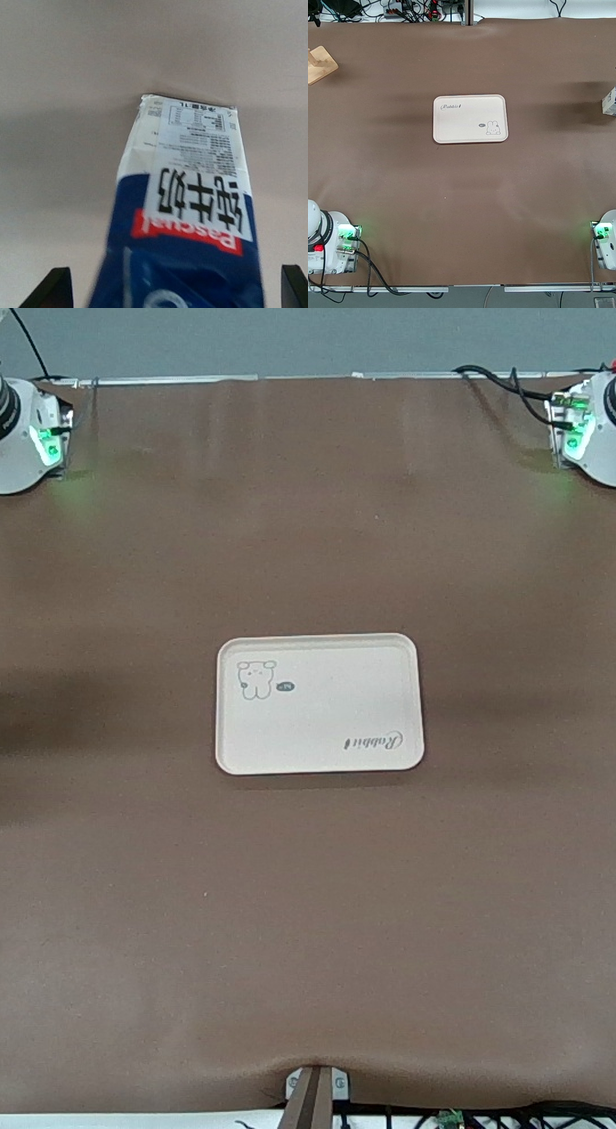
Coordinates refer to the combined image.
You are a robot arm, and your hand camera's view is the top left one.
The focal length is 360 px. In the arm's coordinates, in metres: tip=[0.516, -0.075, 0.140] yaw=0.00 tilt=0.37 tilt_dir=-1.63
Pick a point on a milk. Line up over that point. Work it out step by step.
Milk: pixel (184, 234)
Going straight down, the gripper lands at: (188, 134)
Offset right in the picture ≈ 0.004 m
Offset up in the picture ≈ 0.024 m, after correcting for the viewing angle (in raw pixels, the point is below the landing spot)
Picture right, in the arm's axes = (cos(yaw), sin(yaw)) = (cos(0.00), sin(0.00)) = (1.000, 0.000)
Picture up, in the arm's axes = (-sin(yaw), cos(yaw)) = (0.000, 1.000)
Move = offset right × picture right + offset up × picture up = 0.004 × (1.000, 0.000) + 0.024 × (0.000, 1.000) = (0.004, 0.024) m
Target = tip + move = (0.516, -0.075) + (0.004, 0.024) = (0.520, -0.051) m
Distance to move = √(0.004² + 0.024²) = 0.024 m
Lined up before moving (within 0.02 m)? 0.024 ≥ 0.02, so no
